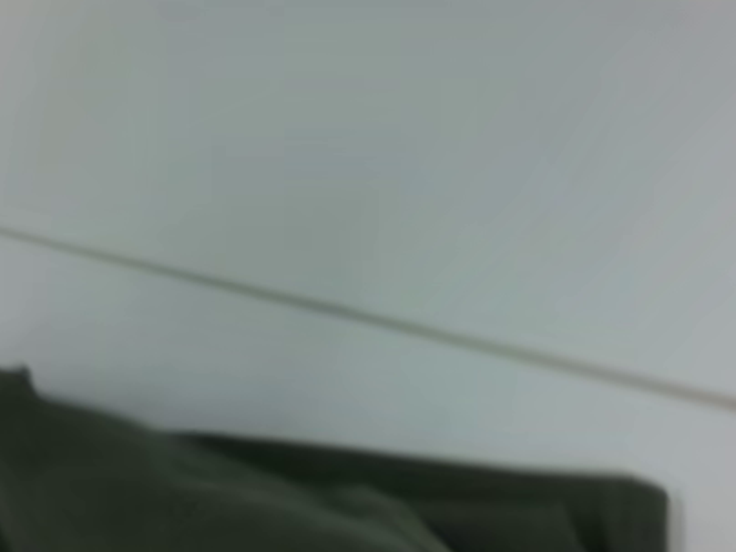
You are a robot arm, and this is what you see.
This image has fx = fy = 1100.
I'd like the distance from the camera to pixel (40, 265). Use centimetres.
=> about 39.2cm
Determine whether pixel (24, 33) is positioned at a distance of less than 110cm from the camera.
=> yes
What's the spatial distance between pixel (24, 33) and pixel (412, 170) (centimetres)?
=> about 20.8cm
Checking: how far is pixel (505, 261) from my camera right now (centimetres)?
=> about 37.0cm
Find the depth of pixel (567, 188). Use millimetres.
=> about 392mm
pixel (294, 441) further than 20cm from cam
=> yes
